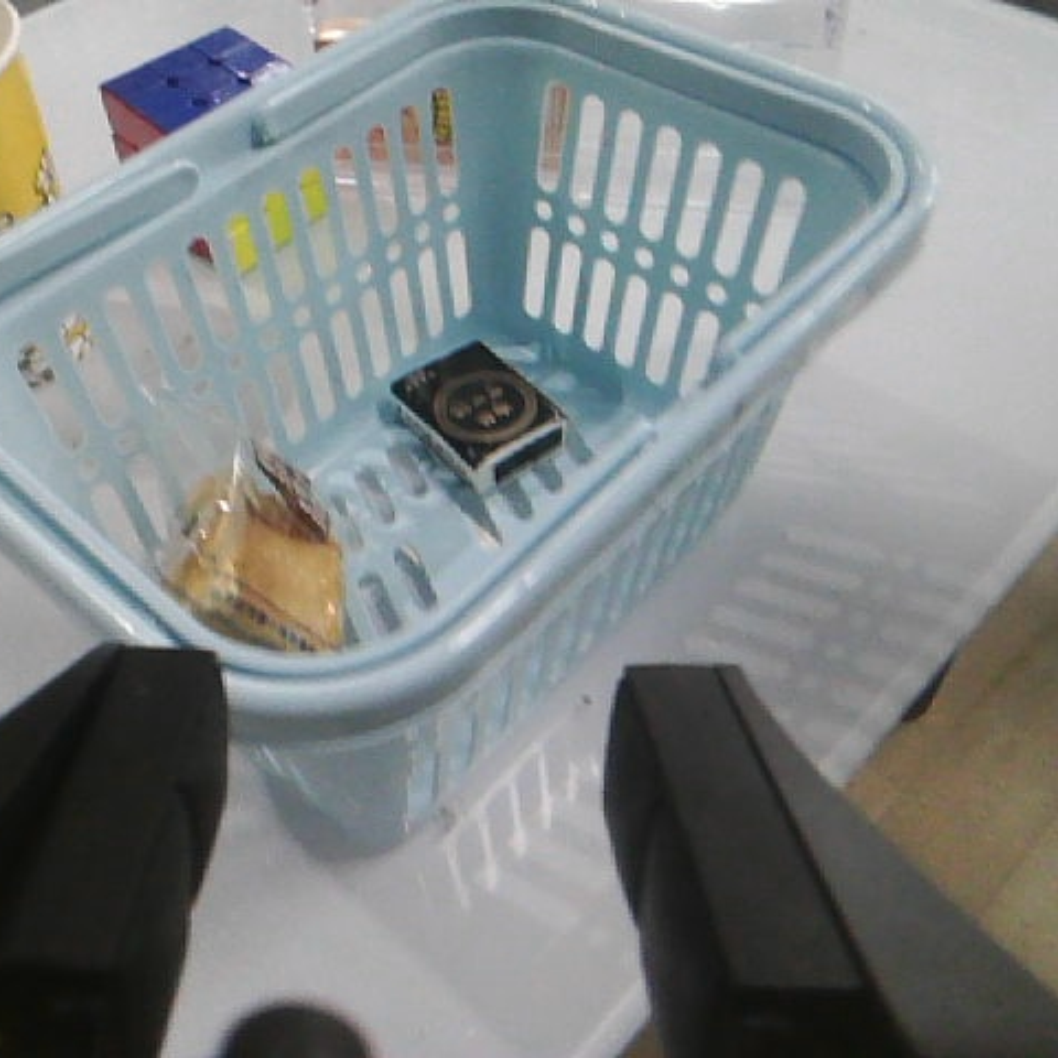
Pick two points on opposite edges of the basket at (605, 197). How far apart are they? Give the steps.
Physical span ≈ 25.2 cm
Edges: (216, 112), (676, 560)
Apparent span = √((676 − 216)² + (560 − 112)²) = 642 px
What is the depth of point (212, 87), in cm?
59.8
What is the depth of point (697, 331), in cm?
51.3
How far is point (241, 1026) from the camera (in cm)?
37.8
